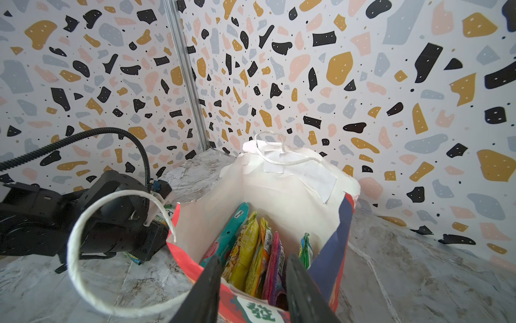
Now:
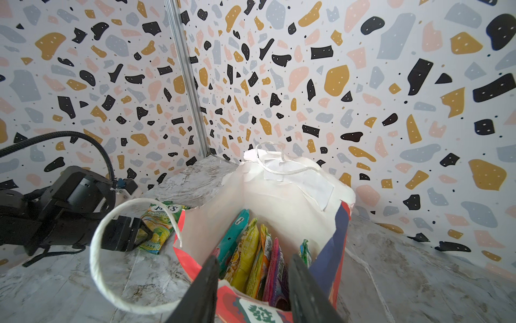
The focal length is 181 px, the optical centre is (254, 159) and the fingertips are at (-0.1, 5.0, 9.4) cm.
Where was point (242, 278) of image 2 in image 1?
[241, 273]
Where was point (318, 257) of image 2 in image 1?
[321, 252]
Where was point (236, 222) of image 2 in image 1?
[236, 216]
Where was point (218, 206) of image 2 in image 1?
[216, 199]
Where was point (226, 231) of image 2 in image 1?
[225, 225]
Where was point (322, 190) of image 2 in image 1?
[324, 181]
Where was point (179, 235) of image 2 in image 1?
[172, 230]
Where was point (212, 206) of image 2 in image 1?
[210, 199]
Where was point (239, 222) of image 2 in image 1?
[238, 215]
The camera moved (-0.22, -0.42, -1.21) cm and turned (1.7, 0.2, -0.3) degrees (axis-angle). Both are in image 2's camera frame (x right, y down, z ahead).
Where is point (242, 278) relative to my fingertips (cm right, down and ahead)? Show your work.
Same point in image 1: (241, 273)
Lens distortion: small
Without the rotation = (241, 273) rotated by (-1.7, -0.2, 0.3) degrees = (239, 281)
Shift in x = 239 - 242 = -3 px, too small to triangulate
Depth: about 27.7 cm
Right of the camera: about -1.8 cm
Down from the camera: about 17.0 cm
From the fingertips = (right, down, depth) - fingertips = (-1.8, 17.0, 27.7) - (-0.1, 5.0, 9.4) = (-1.7, 12.0, 18.3) cm
If I closed now, would that point be between the fingertips? no
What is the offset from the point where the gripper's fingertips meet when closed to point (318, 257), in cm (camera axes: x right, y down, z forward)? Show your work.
Same point in image 1: (321, 252)
Lens distortion: small
Without the rotation = (321, 252) rotated by (-1.7, -0.2, 0.3) degrees = (321, 259)
Shift in x = 321 - 318 = 3 px, too small to triangulate
Depth: about 15.8 cm
Right of the camera: about 5.6 cm
Down from the camera: about 8.0 cm
From the fingertips = (right, down, depth) - fingertips = (5.6, 8.0, 15.8) - (-0.1, 5.0, 9.4) = (5.7, 3.0, 6.4) cm
If I closed now, would that point be between the fingertips? no
